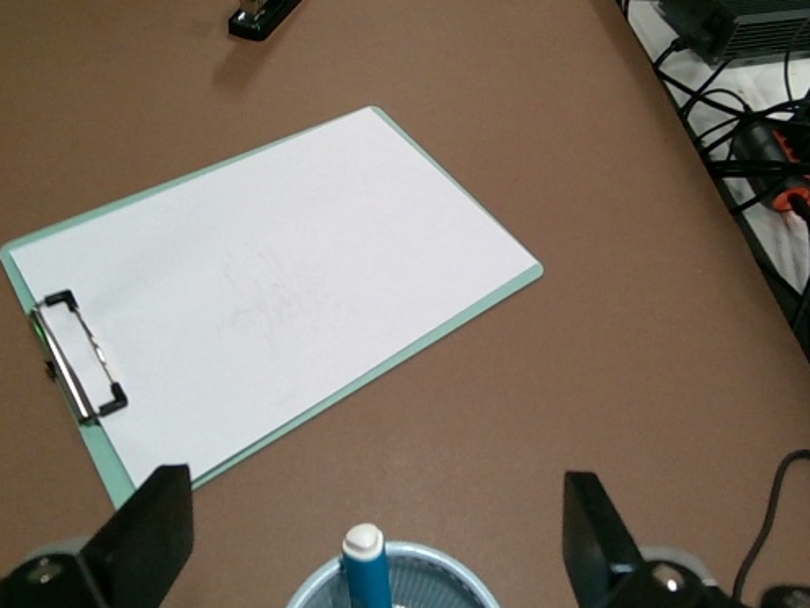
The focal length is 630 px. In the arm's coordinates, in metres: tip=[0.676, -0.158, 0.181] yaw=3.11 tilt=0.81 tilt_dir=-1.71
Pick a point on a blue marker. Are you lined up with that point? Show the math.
Blue marker: at (366, 587)
Going straight down, the gripper lands at: (372, 558)
Gap right in the picture ≈ -0.002 m
Gap up in the picture ≈ -0.007 m
Picture right, in the arm's axes = (cos(yaw), sin(yaw)) = (cos(3.11), sin(3.11)) = (-1.000, 0.032)
Picture up, in the arm's axes = (-sin(yaw), cos(yaw)) = (-0.032, -1.000)
Move = gap right × picture right + gap up × picture up = -0.002 × (-1.000, 0.032) + (-0.007) × (-0.032, -1.000) = (0.002, 0.007) m
Target = tip + move = (0.676, -0.158) + (0.002, 0.007) = (0.678, -0.151) m
Distance to move = √(0.002² + 0.007²) = 0.007 m
Lined up (within 0.02 m)? 0.007 < 0.02, so yes
